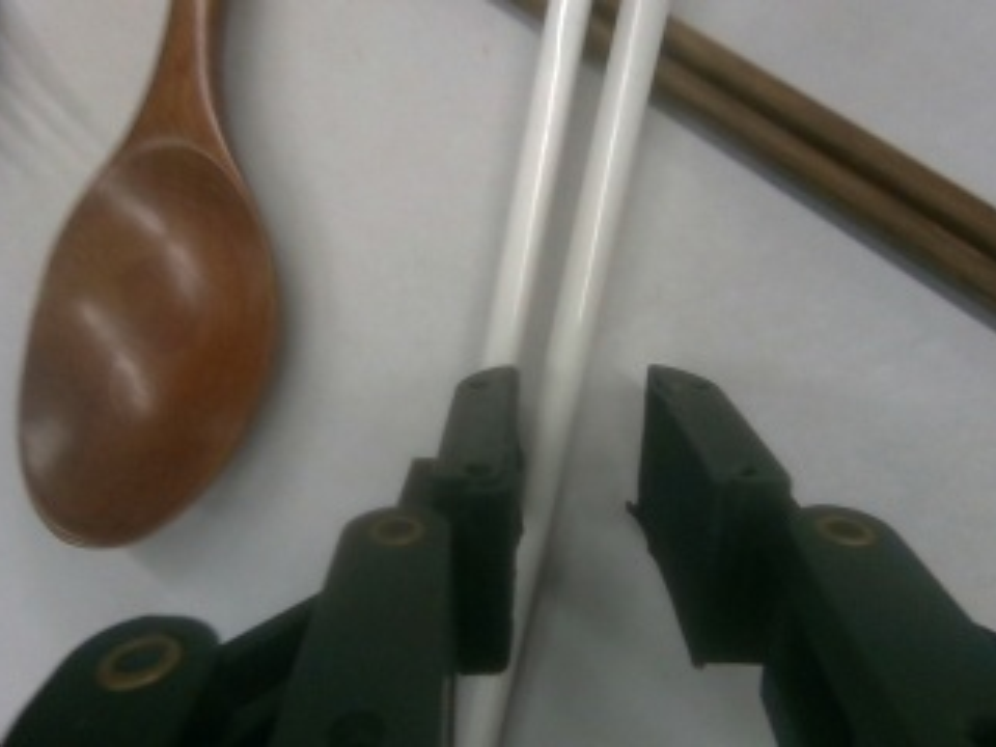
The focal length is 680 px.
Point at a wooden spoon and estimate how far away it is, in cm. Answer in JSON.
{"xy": [147, 334], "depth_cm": 10.4}
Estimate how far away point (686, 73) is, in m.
0.115
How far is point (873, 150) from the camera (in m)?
0.111
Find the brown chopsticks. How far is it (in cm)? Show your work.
Location: (935, 234)
Edges: (905, 253), (950, 182)
Span in the image = sqrt((950 - 905)^2 + (253 - 182)^2) = 84 px
True span: about 1.3 cm
Distance from the camera = focal length * true span / span in the image = 680 * 1.3 / 84 = 10.5 cm
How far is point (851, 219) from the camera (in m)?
0.114
